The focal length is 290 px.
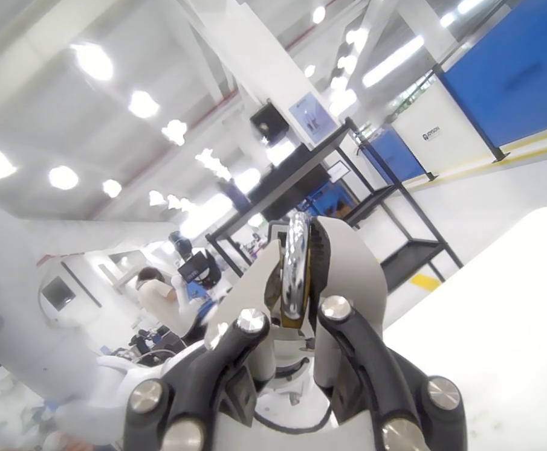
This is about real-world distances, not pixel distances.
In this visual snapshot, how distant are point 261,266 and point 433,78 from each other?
363.7 centimetres

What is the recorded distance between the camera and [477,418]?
0.949 feet

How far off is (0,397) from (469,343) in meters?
5.085

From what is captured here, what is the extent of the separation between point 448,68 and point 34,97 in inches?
186.83

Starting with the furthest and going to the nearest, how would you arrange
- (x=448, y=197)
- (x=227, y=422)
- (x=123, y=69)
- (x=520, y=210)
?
(x=123, y=69), (x=448, y=197), (x=520, y=210), (x=227, y=422)

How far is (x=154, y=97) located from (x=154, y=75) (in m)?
0.370

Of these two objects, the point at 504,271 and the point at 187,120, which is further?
the point at 187,120

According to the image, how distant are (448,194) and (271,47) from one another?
119.85 inches

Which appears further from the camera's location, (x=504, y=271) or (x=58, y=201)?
(x=58, y=201)

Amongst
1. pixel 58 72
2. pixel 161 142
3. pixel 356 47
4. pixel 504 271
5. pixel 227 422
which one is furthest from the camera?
pixel 161 142

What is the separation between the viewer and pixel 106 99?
4339 mm

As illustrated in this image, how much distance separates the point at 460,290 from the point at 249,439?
592 mm

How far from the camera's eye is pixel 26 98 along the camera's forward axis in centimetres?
373.1

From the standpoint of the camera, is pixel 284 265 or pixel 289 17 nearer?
pixel 284 265

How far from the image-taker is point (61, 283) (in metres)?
5.516

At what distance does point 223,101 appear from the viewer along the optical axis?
5318mm

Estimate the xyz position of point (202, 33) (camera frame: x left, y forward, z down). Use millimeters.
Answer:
(914, 3941, -2493)

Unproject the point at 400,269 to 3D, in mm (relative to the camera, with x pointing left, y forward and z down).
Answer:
(-644, 1405, 222)

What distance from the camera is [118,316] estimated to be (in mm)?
5411

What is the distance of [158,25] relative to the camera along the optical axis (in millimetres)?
3940

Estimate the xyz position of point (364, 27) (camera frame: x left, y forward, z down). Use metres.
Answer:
(-1.483, 4.733, -3.270)

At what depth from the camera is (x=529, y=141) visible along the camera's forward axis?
90.48 inches
